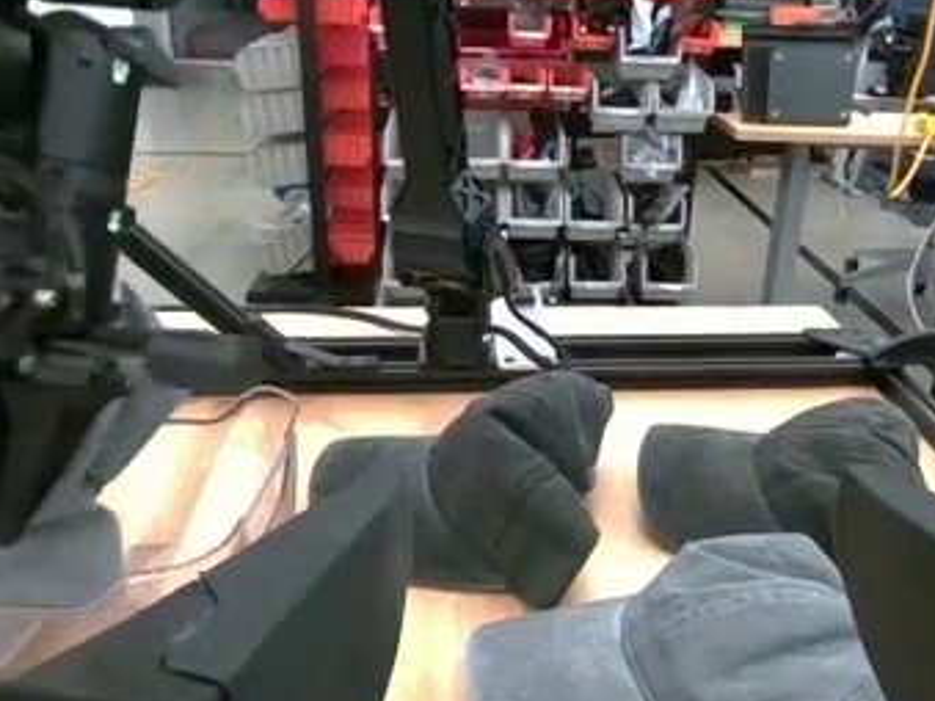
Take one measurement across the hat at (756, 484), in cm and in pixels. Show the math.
Actual size ≈ 17.4 cm
Endpoints: (640, 501), (915, 462)
Apparent size = √((915 - 640)² + (501 - 462)²) = 278 px
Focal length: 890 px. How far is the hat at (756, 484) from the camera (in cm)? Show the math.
Distance = focal length · actual size / apparent size = 890 · 17.4 / 278 = 55.7 cm
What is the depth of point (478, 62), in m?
2.291
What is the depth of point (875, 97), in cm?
263.6
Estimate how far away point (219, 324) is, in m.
0.712
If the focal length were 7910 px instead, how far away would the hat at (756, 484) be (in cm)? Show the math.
Distance = focal length · actual size / apparent size = 7910 · 17.4 / 278 = 495.1 cm
